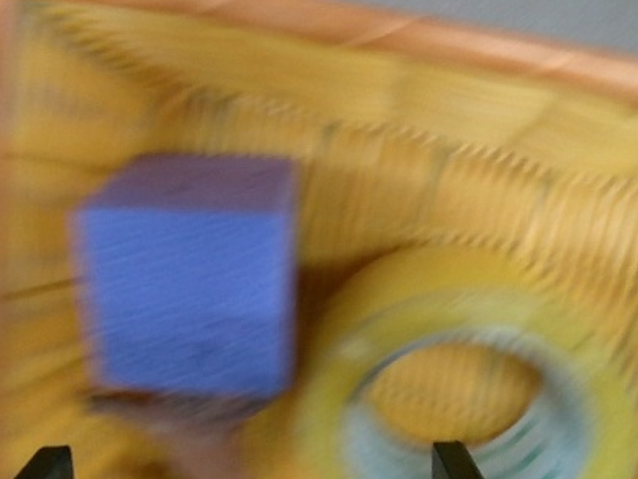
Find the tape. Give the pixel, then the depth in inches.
column 481, row 418, 9.9 in
